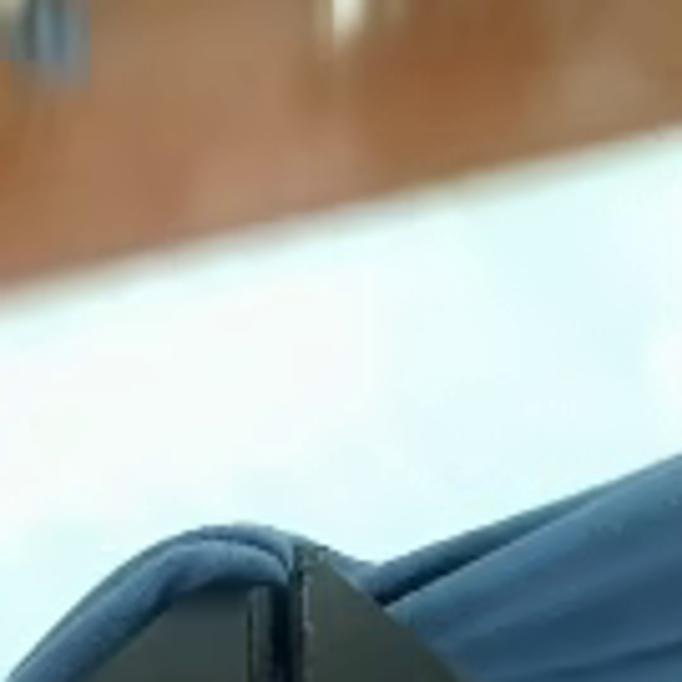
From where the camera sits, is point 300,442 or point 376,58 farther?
point 376,58

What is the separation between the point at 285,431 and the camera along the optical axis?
0.938 meters

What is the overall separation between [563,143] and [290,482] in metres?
0.628

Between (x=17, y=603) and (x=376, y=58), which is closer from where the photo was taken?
(x=17, y=603)

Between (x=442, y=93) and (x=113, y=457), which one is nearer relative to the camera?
(x=113, y=457)

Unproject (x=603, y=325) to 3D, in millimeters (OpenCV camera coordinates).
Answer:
(241, -14, 1129)

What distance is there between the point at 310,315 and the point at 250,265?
0.076m

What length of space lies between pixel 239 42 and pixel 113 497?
26.98 inches

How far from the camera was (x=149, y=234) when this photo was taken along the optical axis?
1070 mm

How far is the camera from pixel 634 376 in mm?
1084

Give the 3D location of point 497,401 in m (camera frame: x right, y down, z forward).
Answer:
(0.131, 0.051, 1.021)

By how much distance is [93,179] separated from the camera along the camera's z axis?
1.114 metres

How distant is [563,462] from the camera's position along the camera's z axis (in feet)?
3.222

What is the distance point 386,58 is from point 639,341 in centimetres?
49.1

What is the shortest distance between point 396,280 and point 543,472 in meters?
0.238

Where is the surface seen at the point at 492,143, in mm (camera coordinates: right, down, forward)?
(162, -211, 1325)

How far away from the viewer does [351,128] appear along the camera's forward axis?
128.4 centimetres

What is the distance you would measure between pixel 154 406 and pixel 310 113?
1.576 feet

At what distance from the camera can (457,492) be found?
931 mm

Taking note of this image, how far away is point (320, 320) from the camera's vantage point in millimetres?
1044

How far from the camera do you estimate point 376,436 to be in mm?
956
